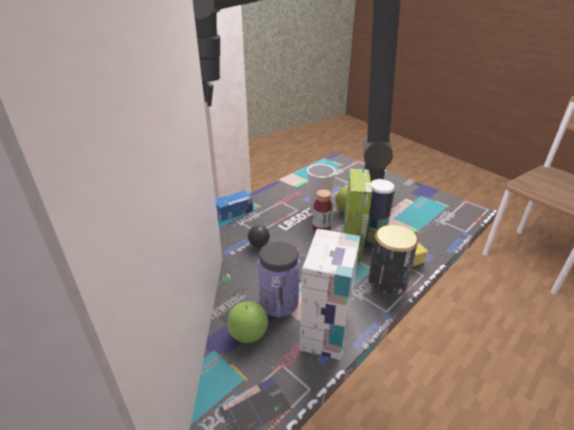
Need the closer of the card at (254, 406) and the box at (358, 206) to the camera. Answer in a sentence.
The nearer one is the card.

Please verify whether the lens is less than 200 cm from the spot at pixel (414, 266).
Yes.

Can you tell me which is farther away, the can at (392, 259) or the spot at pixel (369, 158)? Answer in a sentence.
The spot at pixel (369, 158) is further.

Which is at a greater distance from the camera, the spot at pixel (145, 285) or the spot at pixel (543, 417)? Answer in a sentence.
The spot at pixel (543, 417) sits farther back.

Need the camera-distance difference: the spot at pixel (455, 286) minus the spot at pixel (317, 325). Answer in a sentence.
It's 144.3 cm deeper.

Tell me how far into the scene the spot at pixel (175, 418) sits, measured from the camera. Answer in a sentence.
The depth is 43.2 cm.

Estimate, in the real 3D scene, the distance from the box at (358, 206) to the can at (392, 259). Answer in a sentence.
They're about 12.0 cm apart.

